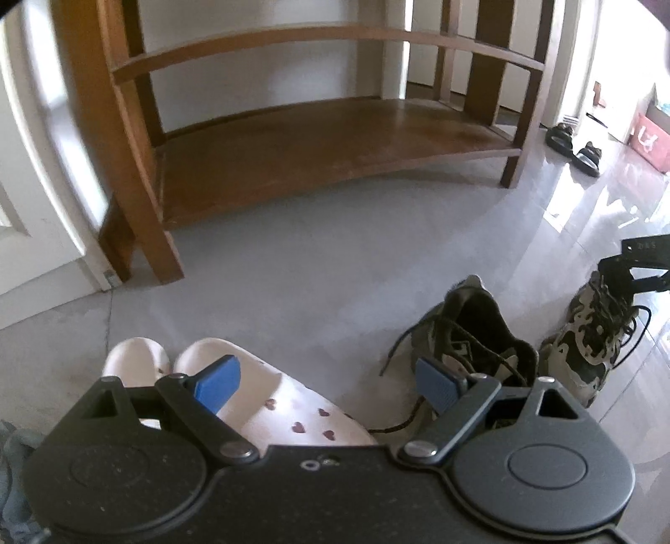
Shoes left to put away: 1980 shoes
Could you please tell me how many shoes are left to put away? There are 1980 shoes left to put away.
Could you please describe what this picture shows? A black gripper with blue pads is held over a shiny grey floor with several shoes on it, in front of a brown wooden rack with an empty lower shelf.
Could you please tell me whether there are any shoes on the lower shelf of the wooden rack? No, it's empty.
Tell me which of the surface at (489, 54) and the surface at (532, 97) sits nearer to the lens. The surface at (489, 54).
